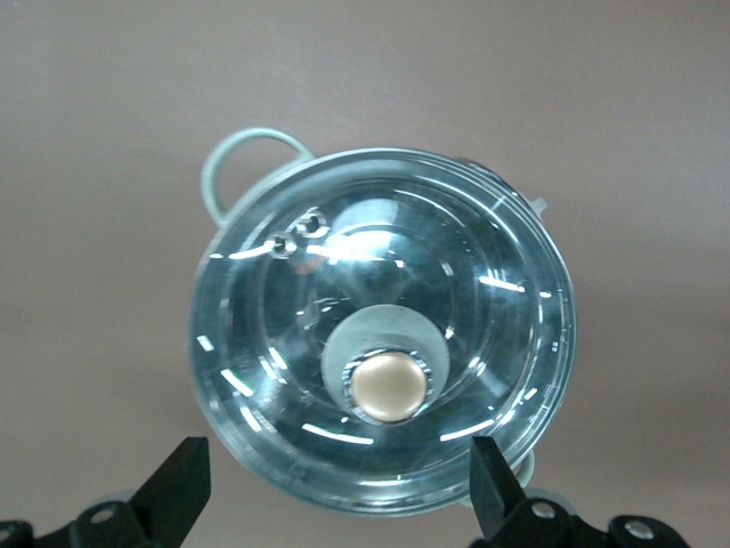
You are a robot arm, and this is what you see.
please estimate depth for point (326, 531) 461 mm.
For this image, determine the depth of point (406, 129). 380 mm.
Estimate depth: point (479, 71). 372 mm.
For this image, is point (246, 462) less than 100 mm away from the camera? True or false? False.
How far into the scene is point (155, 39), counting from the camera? 357 mm.
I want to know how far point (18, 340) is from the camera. 404 mm.
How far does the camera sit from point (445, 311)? 347 mm.
